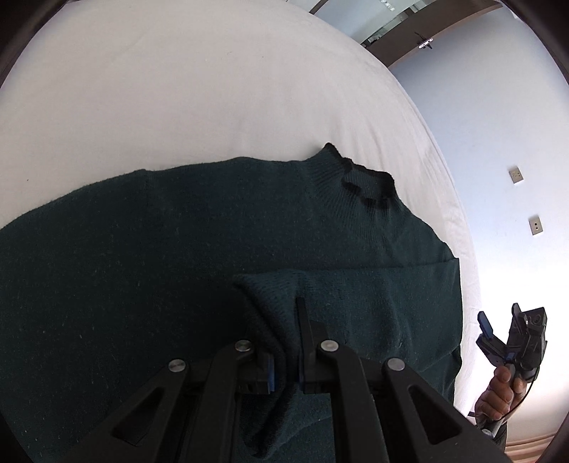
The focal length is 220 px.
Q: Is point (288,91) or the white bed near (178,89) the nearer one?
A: The closer one is the white bed near (178,89).
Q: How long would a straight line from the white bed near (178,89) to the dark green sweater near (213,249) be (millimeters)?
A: My estimate is 128 millimetres.
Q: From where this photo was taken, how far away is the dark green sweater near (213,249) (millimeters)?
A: Somewhere near 108 millimetres.
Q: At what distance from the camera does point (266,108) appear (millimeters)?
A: It's about 159 millimetres away.
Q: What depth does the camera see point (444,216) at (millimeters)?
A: Roughly 338 millimetres.
